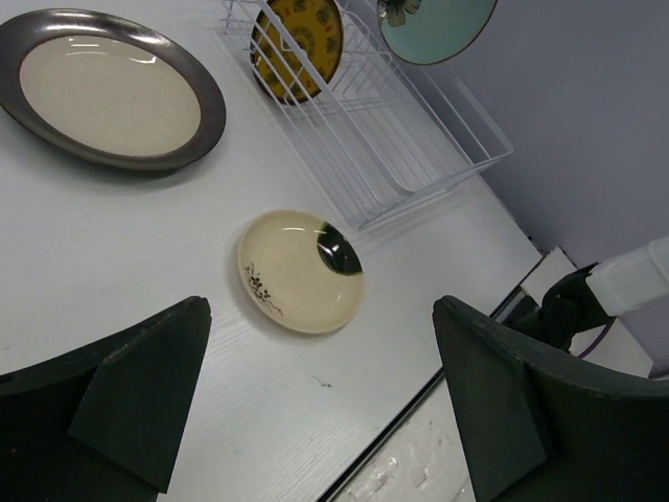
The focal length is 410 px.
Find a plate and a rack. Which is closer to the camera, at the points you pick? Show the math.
Plate: at (300, 271), depth: about 46.4 cm
Rack: at (370, 119), depth: about 69.0 cm
Comparison: 46.4 < 69.0
Closer: plate
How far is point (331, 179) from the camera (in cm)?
56.7
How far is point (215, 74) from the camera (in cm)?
55.3
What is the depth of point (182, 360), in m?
0.125
